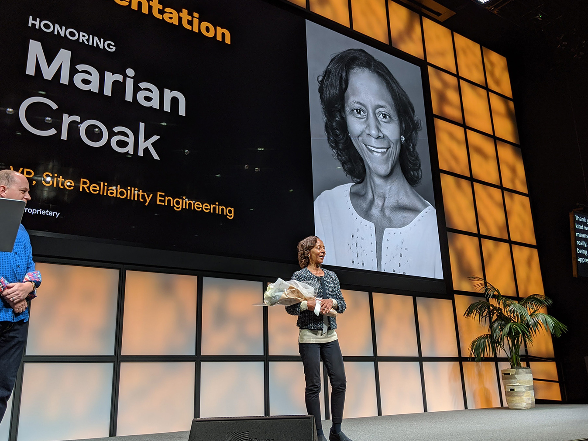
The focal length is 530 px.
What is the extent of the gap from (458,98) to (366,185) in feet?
9.14

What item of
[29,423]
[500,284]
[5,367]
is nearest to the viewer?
[5,367]

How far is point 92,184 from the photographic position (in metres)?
4.07

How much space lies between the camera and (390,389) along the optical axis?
5762mm

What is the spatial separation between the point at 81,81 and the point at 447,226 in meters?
4.74

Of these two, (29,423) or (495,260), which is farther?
(495,260)

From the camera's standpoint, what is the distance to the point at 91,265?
4195mm

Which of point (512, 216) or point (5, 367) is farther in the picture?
point (512, 216)

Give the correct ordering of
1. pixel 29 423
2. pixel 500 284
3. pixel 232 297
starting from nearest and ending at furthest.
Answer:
pixel 29 423 < pixel 232 297 < pixel 500 284

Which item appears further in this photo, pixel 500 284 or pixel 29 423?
pixel 500 284

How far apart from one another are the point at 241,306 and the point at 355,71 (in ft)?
10.7

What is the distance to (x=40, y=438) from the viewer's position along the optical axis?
373 cm

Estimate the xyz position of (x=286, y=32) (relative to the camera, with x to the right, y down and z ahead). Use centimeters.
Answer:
(-8, -208, 584)

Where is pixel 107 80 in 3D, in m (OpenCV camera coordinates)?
(-1.57, -1.18, 4.43)

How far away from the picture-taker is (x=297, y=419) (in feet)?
6.06

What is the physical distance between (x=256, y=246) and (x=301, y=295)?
1.74 metres

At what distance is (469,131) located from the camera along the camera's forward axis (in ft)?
25.5

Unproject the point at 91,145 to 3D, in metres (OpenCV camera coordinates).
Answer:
(-1.60, -0.59, 4.18)

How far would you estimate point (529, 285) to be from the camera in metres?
7.70

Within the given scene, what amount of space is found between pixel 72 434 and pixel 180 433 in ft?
2.57

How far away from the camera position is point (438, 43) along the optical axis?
310 inches

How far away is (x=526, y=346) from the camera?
677cm

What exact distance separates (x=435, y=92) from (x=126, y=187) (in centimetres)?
493
